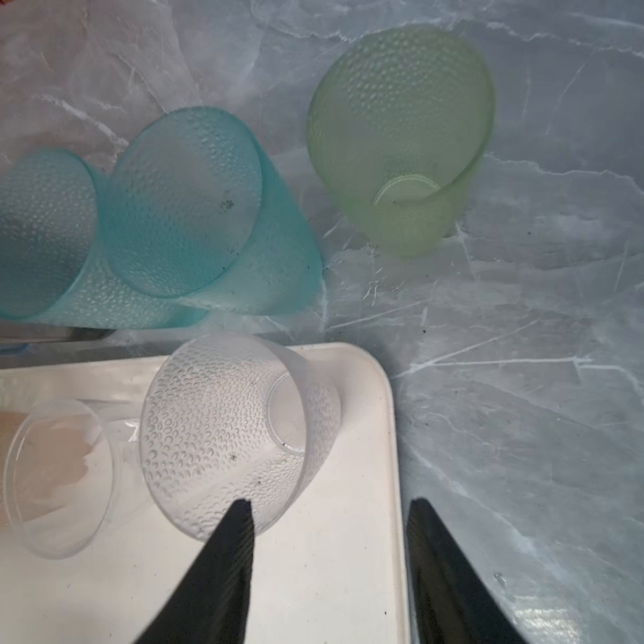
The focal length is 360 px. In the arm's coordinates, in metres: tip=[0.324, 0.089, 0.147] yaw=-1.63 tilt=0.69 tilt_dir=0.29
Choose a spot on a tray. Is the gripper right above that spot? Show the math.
Tray: at (328, 571)
Going straight down, the gripper lands at: (389, 442)
Gap right in the image ≈ -0.040 m
Gap up in the image ≈ -0.073 m
Image right, in the arm's axes = (cos(yaw), sin(yaw)) = (cos(-1.63), sin(-1.63)) = (-0.059, -0.998)
Image up, in the arm's axes = (-sin(yaw), cos(yaw)) = (0.998, -0.059)
Move = gap right × image right + gap up × image up = -0.040 × (-0.059, -0.998) + (-0.073) × (0.998, -0.059) = (-0.070, 0.044) m
Goal = tip + move = (0.324, 0.089) + (-0.070, 0.044) = (0.254, 0.133) m
Distance to move = √((-0.070)² + 0.044²) = 0.083 m
Lined up (within 0.02 m)? 0.083 ≥ 0.02, so no
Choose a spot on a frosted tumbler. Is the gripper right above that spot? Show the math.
Frosted tumbler: at (386, 189)
Going straight down, the gripper lands at: (389, 442)
Gap right in the image ≈ 0.001 m
Gap up in the image ≈ 0.153 m
Image right, in the arm's axes = (cos(yaw), sin(yaw)) = (cos(-1.63), sin(-1.63)) = (-0.059, -0.998)
Image up, in the arm's axes = (-sin(yaw), cos(yaw)) = (0.998, -0.059)
Move = gap right × image right + gap up × image up = 0.001 × (-0.059, -0.998) + 0.153 × (0.998, -0.059) = (0.153, -0.010) m
Goal = tip + move = (0.324, 0.089) + (0.153, -0.010) = (0.477, 0.079) m
Distance to move = √(0.153² + (-0.010)²) = 0.153 m
Lined up (within 0.02 m)? 0.153 ≥ 0.02, so no
